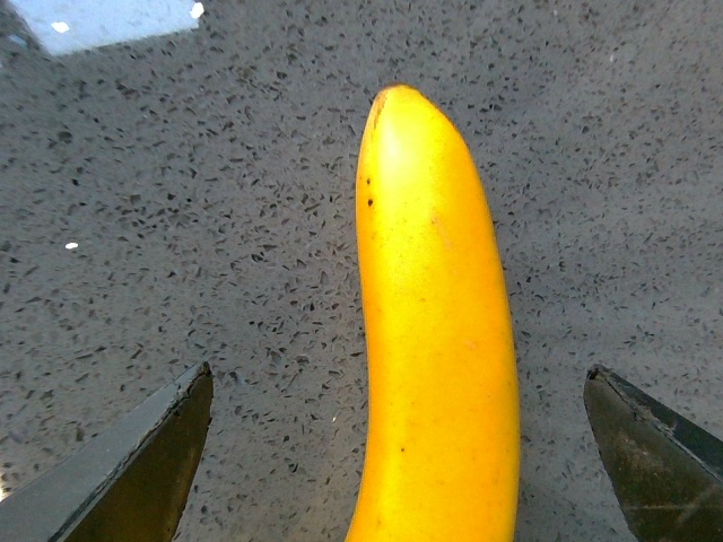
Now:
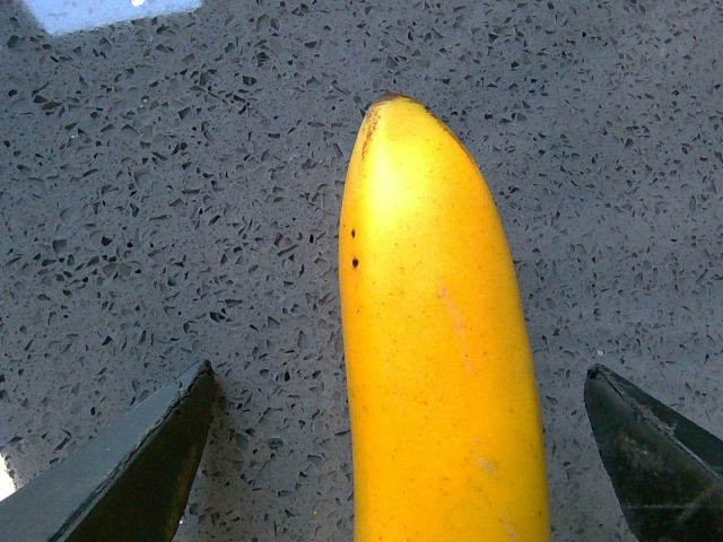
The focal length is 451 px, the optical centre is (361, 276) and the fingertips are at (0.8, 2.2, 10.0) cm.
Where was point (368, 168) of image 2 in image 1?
[378, 134]
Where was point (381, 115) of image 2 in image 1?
[387, 97]
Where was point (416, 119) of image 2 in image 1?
[414, 99]
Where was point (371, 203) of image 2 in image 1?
[380, 160]
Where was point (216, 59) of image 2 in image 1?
[256, 58]
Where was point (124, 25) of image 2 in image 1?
[186, 31]
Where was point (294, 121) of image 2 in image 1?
[316, 107]
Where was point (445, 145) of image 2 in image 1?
[436, 118]
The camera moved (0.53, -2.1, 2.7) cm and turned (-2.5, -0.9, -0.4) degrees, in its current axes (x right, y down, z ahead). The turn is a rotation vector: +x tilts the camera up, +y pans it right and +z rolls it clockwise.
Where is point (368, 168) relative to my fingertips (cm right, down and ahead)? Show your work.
Same point in image 1: (378, 134)
Lens distortion: small
Corrected for the turn = (378, 134) rotated by (2.5, 0.9, 0.4) degrees = (386, 112)
Shift in y = 112 - 168 = -56 px
Pixels from centre = 112 - 276 = -164 px
Depth = (focal length * move down - pixels from centre * move ahead) / shift = (451 * (-2.1) - (-164) * 2.7) / (-56) = (-947.1 - (-442.8)) / (-56) = -504.3 / (-56) = 9.0 cm
Right of the camera = (x - centre x) * depth / focal length = (368 - 361) * 9.0 / 451 = 0.1 cm
Down from the camera = (y - centre y) * depth / focal length = (168 - 276) * 9.0 / 451 = -2.2 cm
From the fingertips = (right, down, depth) - fingertips = (0.1, -2.2, 9.0) - (0.8, 2.2, 10.0) = (-0.7, -4.4, -1.0) cm
Is that point where the fingertips would close? no
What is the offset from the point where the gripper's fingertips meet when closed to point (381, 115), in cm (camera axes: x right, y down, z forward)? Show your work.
Same point in image 1: (387, 97)
Lens distortion: small
Corrected for the turn = (387, 97) rotated by (2.5, 0.9, 0.4) degrees = (396, 74)
Shift in y = 74 - 115 = -41 px
Pixels from centre = 74 - 276 = -202 px
Depth = (focal length * move down - pixels from centre * move ahead) / shift = (451 * (-2.1) - (-202) * 2.7) / (-41) = (-947.1 - (-545.4)) / (-41) = -401.7 / (-41) = 9.8 cm
Right of the camera = (x - centre x) * depth / focal length = (381 - 361) * 9.8 / 451 = 0.4 cm
Down from the camera = (y - centre y) * depth / focal length = (115 - 276) * 9.8 / 451 = -3.5 cm
From the fingertips = (right, down, depth) - fingertips = (0.4, -3.5, 9.8) - (0.8, 2.2, 10.0) = (-0.4, -5.7, -0.2) cm
Is that point where the fingertips would close? no
